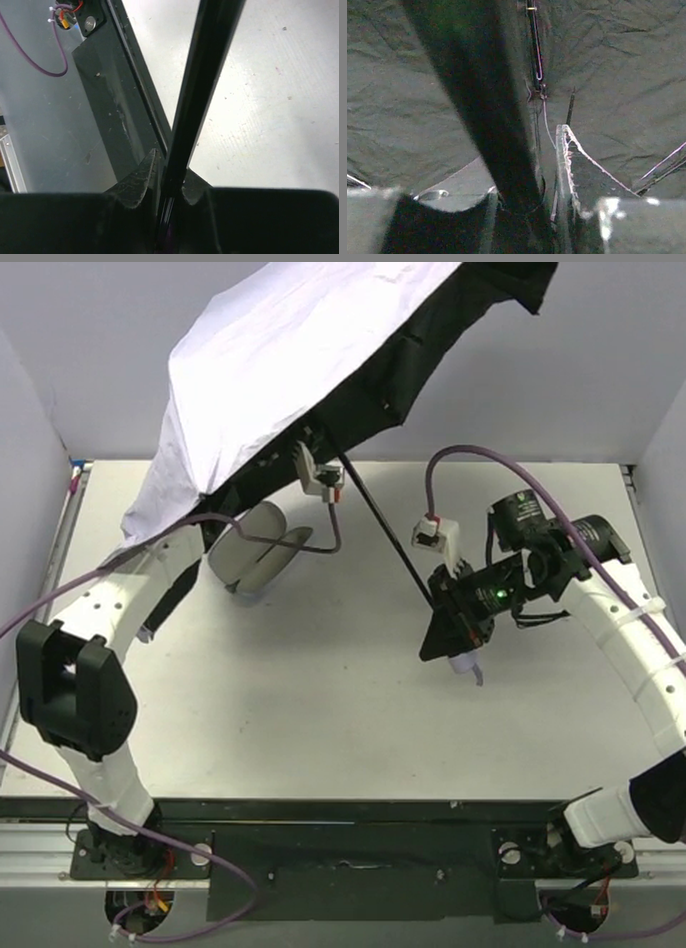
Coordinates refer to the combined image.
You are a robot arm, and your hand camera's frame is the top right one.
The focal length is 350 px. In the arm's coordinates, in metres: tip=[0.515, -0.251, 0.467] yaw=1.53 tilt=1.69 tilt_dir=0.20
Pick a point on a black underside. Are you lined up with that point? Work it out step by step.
Black underside: at (667, 39)
Spot straight below the gripper: (544, 130)
Offset right in the picture ≈ 0.126 m
Offset up in the picture ≈ -0.107 m (as if seen from straight overhead; perspective puts the point's pixel above the landing spot)
Picture right, in the arm's axes = (cos(yaw), sin(yaw)) = (cos(1.53), sin(1.53)) = (0.041, 0.999)
Picture up, in the arm's axes = (-sin(yaw), cos(yaw)) = (-0.999, 0.041)
Move = offset right * picture right + offset up * picture up = 0.126 * (0.041, 0.999) + (-0.107) * (-0.999, 0.041) = (0.112, 0.121) m
New position = tip + move = (0.515, -0.251) + (0.112, 0.121) = (0.627, -0.130) m
Length of the move = sqrt(0.112^2 + 0.121^2) = 0.165 m
Lined up (within 0.02 m)? 0.165 >= 0.02, so no
